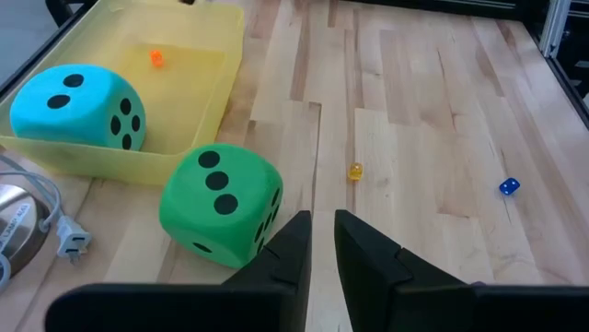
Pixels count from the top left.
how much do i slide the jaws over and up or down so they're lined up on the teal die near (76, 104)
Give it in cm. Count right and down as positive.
[-19.9, -2.1]

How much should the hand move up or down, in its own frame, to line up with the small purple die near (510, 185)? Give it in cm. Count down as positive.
+7.1

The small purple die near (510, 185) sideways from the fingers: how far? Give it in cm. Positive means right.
+22.0

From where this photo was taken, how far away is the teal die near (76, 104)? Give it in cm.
25.2

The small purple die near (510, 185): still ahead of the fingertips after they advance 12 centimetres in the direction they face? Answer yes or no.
yes

